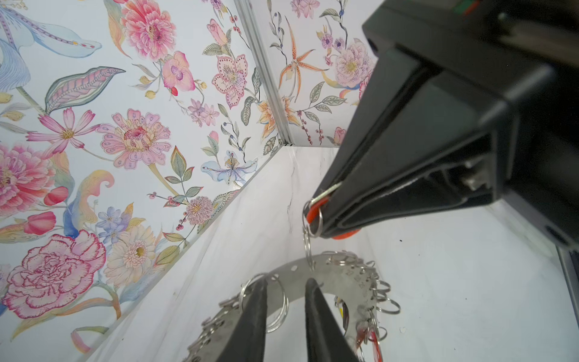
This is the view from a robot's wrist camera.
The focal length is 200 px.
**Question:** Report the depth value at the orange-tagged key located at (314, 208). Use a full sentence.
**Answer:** The camera is separated from the orange-tagged key located at (314, 208) by 99 millimeters.

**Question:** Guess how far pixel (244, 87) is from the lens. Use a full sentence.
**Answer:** The z-distance from the camera to pixel (244, 87) is 750 millimeters.

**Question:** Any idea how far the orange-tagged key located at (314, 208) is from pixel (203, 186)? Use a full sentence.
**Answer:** The direct distance between the orange-tagged key located at (314, 208) and pixel (203, 186) works out to 639 millimeters.

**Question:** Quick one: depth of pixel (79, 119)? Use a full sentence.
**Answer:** The distance from the camera to pixel (79, 119) is 428 millimeters.

